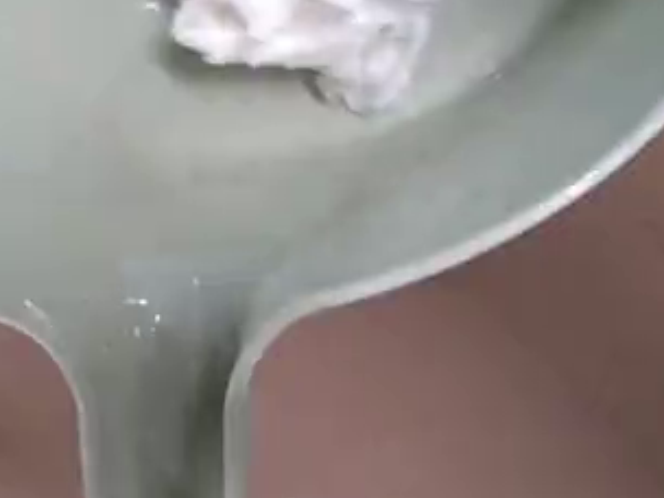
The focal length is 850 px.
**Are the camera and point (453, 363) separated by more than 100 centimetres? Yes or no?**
no

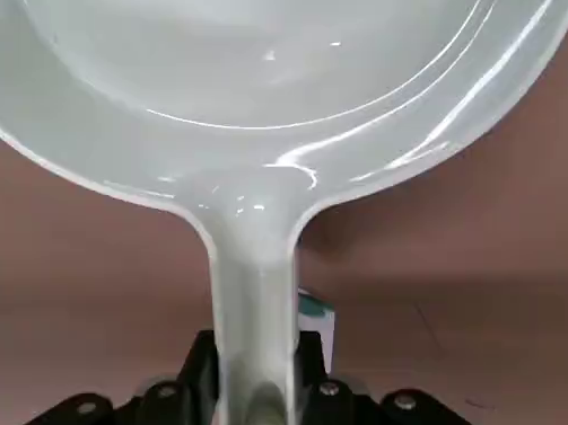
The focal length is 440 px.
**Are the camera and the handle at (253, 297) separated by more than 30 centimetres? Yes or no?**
no

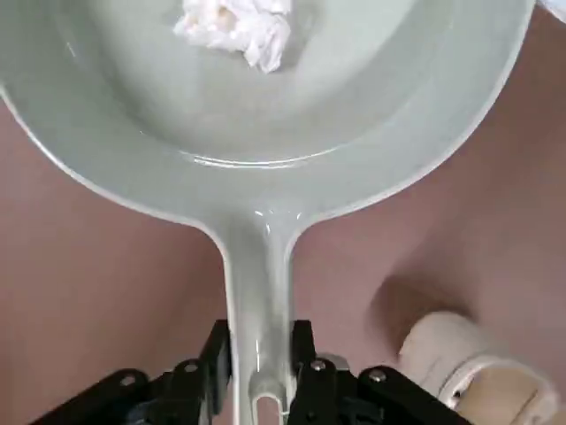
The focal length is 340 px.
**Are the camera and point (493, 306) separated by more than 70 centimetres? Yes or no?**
no

